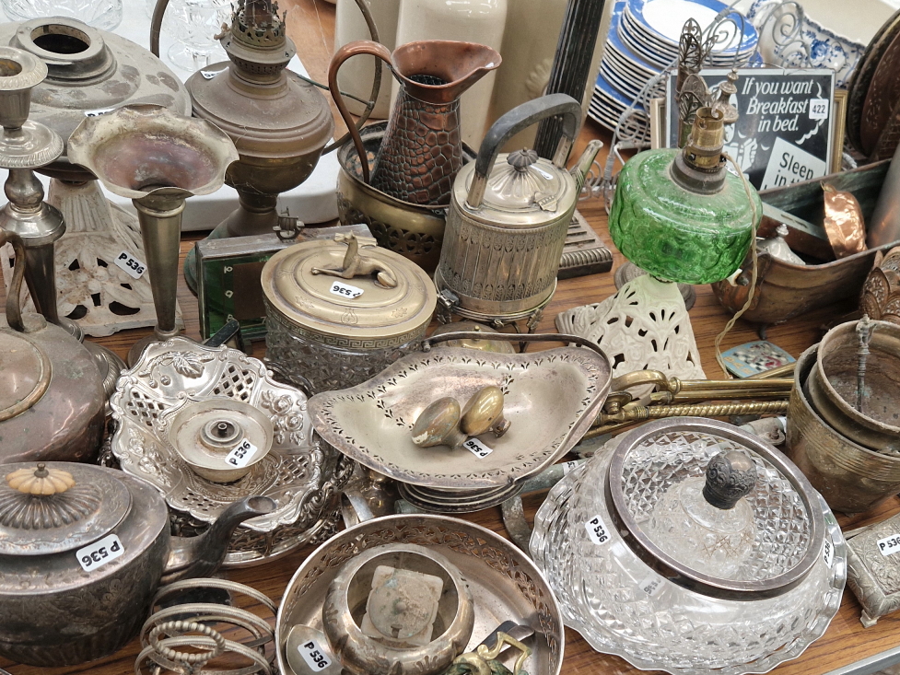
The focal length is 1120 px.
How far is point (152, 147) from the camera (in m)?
0.842
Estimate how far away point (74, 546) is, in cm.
68.8
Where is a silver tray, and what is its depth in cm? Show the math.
Position in the image: (459, 375)
Opposite edges: (321, 431), (609, 389)
Size in pixels = √((609 − 321)² + (431 − 389)²) = 291 px
Actual size ≈ 23.1 cm
Distance = focal length × actual size / size in pixels = 1120 × 23.1 / 291 = 88.9 cm
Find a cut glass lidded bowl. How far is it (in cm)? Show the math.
Position in the image: (692, 551)
Opposite edges: (535, 517), (842, 583)
Size in pixels = √((842 − 535)² + (583 − 517)²) = 314 px
Actual size ≈ 24.3 cm
Distance = focal length × actual size / size in pixels = 1120 × 24.3 / 314 = 86.7 cm
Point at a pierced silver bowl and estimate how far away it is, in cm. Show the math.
Position in the image: (269, 477)
Opposite edges: (127, 370), (333, 532)
Size in pixels = √((333 − 127)² + (532 − 370)²) = 262 px
Actual size ≈ 20.4 cm
Distance = focal length × actual size / size in pixels = 1120 × 20.4 / 262 = 87.2 cm
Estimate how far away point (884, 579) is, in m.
0.963
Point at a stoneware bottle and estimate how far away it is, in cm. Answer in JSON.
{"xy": [457, 8], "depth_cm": 108.8}
